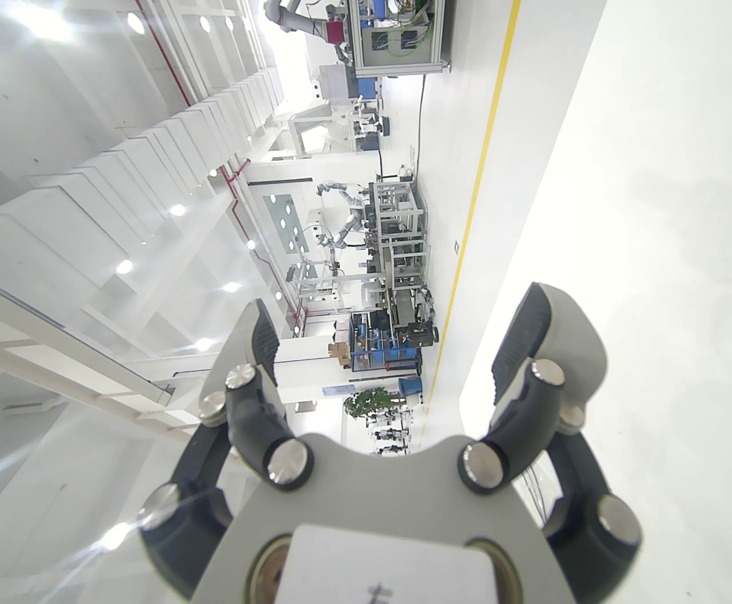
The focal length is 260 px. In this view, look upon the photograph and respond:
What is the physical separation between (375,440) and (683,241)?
24.434 ft

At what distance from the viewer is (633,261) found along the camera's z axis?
22.1cm

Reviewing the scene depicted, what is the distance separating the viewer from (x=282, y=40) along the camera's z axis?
5.14m

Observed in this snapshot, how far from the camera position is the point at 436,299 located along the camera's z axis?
13.629ft

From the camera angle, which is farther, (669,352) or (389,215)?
(389,215)

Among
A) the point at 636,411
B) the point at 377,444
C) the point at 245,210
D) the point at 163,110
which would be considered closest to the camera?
the point at 636,411

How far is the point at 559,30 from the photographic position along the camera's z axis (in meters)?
1.22

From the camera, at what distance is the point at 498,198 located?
1.89m

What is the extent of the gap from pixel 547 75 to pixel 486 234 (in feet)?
3.50

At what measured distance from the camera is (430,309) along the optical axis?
14.812ft

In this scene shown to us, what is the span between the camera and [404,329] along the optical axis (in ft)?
15.64

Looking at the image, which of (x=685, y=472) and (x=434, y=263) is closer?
(x=685, y=472)

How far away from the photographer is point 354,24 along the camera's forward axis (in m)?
2.27

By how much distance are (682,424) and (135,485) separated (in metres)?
6.32

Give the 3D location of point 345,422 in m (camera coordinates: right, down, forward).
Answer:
(-1.104, 3.606, 6.510)

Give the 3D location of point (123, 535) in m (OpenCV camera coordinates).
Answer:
(-3.700, 3.544, 3.518)

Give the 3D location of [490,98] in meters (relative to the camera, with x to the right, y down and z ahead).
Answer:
(0.763, -1.371, 1.897)

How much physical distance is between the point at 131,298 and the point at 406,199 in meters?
4.50

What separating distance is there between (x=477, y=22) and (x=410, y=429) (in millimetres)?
7119

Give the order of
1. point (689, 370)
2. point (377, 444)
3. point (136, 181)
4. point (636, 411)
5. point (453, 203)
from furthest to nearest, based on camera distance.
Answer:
point (377, 444) > point (136, 181) > point (453, 203) > point (636, 411) > point (689, 370)

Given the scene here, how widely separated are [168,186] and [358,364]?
456.4 centimetres

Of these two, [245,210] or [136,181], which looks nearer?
[136,181]

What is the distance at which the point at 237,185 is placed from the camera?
5.53 metres
